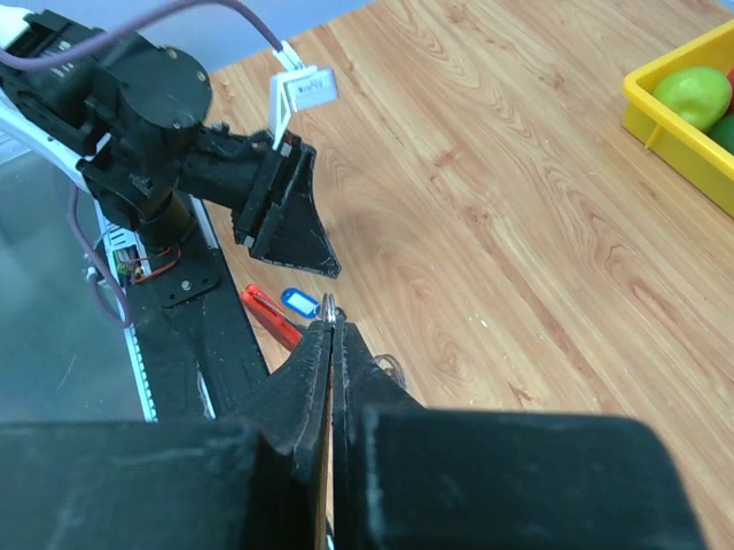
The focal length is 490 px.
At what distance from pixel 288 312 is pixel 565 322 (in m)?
0.28

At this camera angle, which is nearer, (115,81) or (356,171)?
(115,81)

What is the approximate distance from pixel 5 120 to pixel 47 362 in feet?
0.84

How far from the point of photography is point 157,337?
1.686ft

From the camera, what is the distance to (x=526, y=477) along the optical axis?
32 millimetres

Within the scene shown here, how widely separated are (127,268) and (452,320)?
1.228 ft

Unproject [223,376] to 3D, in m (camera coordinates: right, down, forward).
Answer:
(-0.146, 0.103, 0.489)

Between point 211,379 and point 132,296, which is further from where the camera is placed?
point 132,296

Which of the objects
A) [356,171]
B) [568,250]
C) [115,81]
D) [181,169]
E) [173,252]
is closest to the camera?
[115,81]

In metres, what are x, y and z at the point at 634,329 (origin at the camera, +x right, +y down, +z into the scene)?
(0.248, 0.051, 0.474)

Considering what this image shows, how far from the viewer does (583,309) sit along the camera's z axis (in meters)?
0.49

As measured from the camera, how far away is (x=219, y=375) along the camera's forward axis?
48.9 centimetres

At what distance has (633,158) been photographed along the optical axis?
22.10 inches

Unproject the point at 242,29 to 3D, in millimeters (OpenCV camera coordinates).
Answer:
(-187, -369, 721)

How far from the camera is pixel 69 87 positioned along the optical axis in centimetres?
32.5

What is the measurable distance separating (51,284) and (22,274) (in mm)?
49

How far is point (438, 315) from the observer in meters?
0.50

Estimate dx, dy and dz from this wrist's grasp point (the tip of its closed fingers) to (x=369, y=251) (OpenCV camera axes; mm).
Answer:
(19, -43, 393)

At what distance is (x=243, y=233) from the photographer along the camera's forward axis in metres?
0.39

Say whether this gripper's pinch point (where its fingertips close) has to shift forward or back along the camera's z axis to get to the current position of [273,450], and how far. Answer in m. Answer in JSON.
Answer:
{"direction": "back", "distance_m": 0.106}

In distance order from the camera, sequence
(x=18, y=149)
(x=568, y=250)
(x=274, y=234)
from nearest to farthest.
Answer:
(x=274, y=234)
(x=568, y=250)
(x=18, y=149)

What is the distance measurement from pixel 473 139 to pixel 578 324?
251 millimetres

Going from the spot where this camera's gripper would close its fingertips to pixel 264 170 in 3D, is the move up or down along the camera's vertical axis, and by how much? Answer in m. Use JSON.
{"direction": "up", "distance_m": 0.099}

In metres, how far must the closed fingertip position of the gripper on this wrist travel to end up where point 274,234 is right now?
0.27

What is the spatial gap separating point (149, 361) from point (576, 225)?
470 mm

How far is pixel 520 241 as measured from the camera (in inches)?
20.82

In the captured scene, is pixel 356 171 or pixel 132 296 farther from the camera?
pixel 356 171
